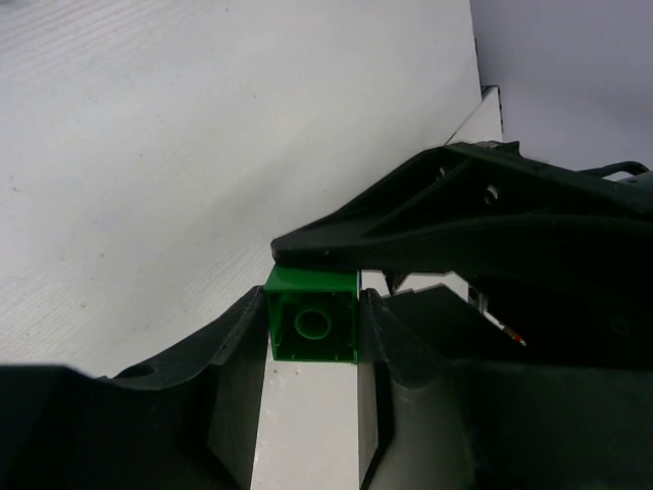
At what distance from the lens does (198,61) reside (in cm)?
30.8

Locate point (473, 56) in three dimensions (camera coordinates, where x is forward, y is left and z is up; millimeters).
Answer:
(603, -231, 297)

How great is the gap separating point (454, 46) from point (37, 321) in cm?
58.6

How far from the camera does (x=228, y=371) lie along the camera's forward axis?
0.286ft

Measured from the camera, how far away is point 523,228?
103mm

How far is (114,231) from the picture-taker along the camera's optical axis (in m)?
0.293

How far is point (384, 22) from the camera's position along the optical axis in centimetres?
44.6

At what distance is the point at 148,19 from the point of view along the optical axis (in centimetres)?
27.6

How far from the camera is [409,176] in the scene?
0.159 metres

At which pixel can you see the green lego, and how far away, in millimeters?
(311, 332), 138 millimeters

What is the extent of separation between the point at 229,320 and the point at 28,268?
0.225m

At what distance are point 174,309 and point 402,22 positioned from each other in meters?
0.409

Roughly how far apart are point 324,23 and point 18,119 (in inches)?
10.93

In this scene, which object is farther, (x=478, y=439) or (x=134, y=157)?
(x=134, y=157)

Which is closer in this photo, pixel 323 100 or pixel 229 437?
pixel 229 437

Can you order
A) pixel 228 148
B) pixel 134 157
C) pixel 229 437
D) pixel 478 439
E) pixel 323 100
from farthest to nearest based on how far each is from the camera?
1. pixel 323 100
2. pixel 228 148
3. pixel 134 157
4. pixel 229 437
5. pixel 478 439

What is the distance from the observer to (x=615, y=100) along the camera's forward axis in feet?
1.905

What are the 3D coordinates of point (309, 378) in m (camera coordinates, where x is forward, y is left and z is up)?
(0.495, 0.016, -0.158)
